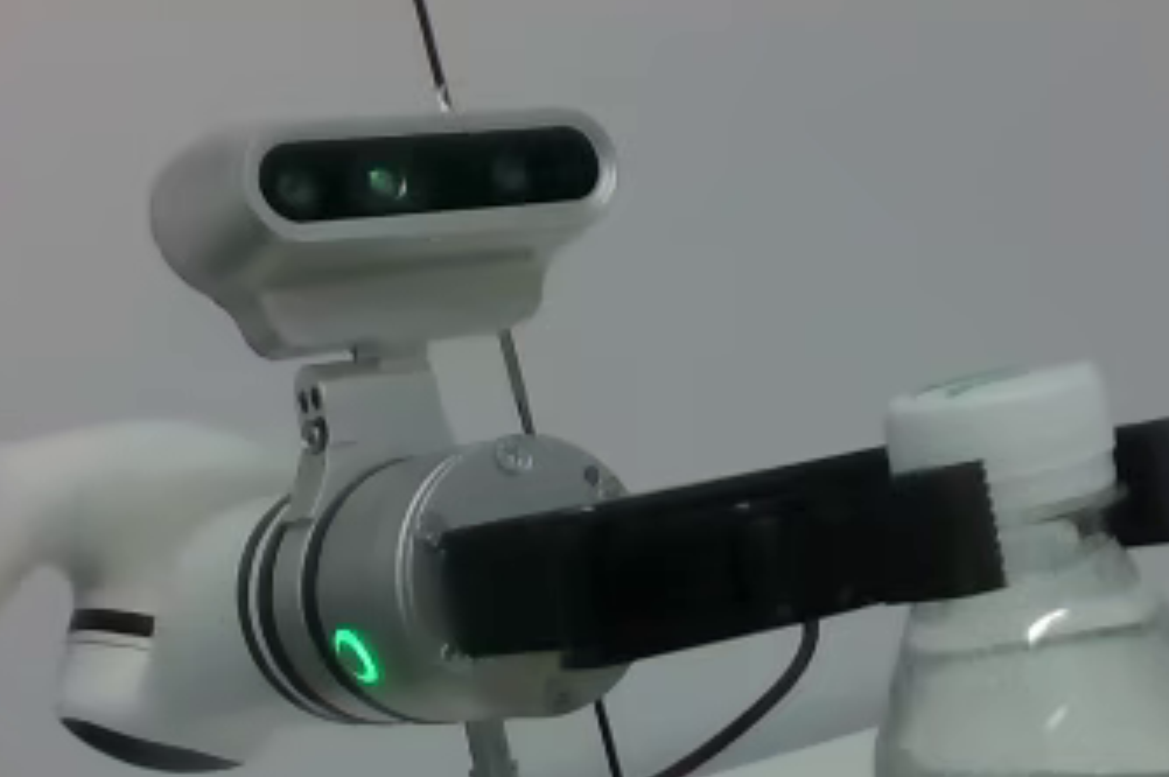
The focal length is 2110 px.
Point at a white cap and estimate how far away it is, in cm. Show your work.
Position in the image: (1037, 428)
Endpoints: (993, 372), (1006, 504)
Span in pixels = sqrt((1006 - 993)^2 + (504 - 372)^2) = 133 px
Real span: about 2.1 cm
Depth = focal length * real span / span in pixels = 2110 * 2.1 / 133 = 33.3 cm
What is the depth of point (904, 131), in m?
0.812
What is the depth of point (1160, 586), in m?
0.893
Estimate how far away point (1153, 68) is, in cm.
82.3
